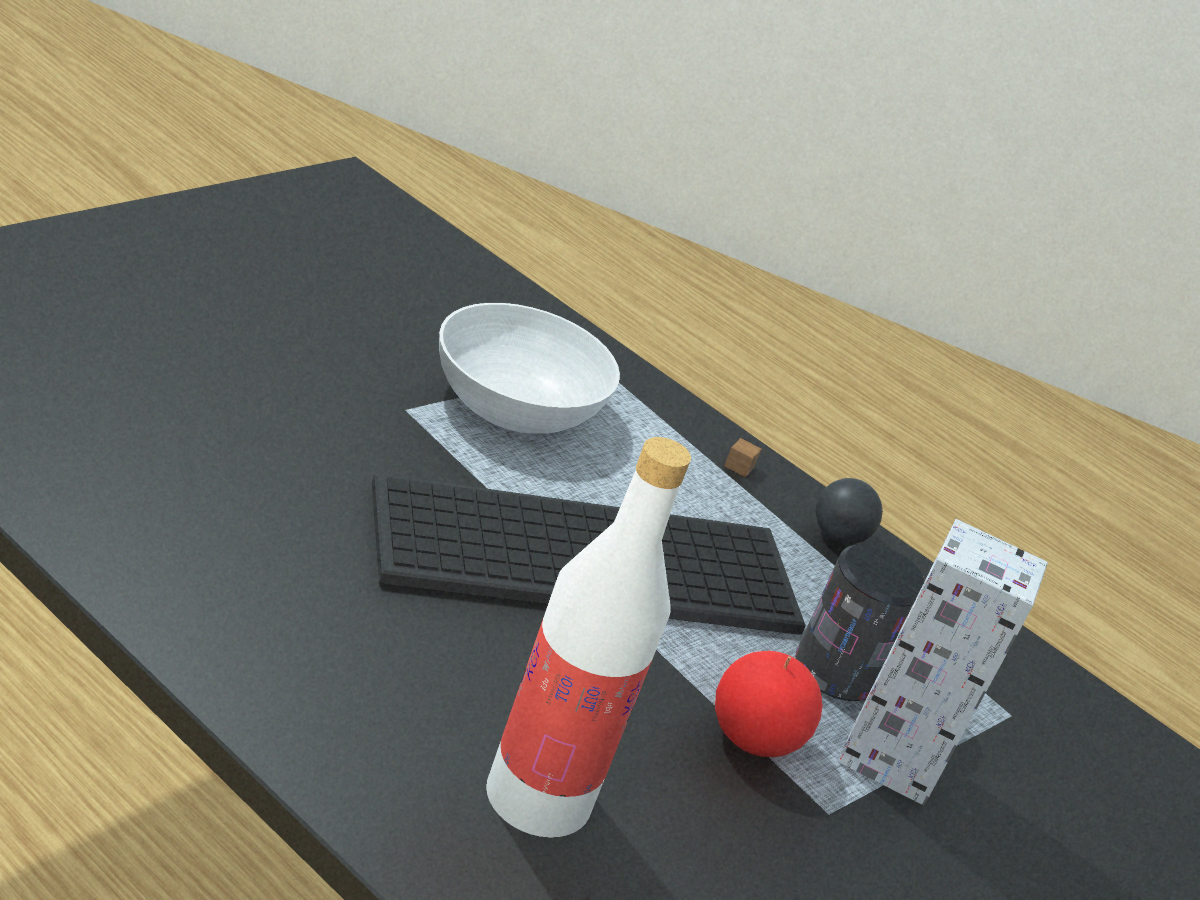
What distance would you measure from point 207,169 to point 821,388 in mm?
1387

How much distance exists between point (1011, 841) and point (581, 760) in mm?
377

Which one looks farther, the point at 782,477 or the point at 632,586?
the point at 782,477

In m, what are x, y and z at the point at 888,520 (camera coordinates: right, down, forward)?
(0.553, 0.135, 3.335)

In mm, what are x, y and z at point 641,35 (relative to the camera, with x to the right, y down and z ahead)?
(93, -927, 3895)

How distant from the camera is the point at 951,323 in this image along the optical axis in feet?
13.163

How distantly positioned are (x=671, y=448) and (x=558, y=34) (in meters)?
3.041

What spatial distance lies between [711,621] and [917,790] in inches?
8.63

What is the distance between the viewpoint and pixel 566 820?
3.877ft

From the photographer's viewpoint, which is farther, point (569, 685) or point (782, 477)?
point (782, 477)

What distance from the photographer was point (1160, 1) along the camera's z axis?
355.6 centimetres

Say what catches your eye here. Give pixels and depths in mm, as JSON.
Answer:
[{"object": "keyboard", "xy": [552, 531], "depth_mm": 1446}, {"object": "can", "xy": [858, 619], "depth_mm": 1353}]

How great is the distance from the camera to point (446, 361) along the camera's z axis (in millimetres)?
1546

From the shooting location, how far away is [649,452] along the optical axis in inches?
41.32

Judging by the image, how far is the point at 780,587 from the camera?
4.833 feet

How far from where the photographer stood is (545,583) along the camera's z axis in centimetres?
139.0

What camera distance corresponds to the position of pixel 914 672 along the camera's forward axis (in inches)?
50.16

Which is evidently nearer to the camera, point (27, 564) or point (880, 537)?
point (27, 564)
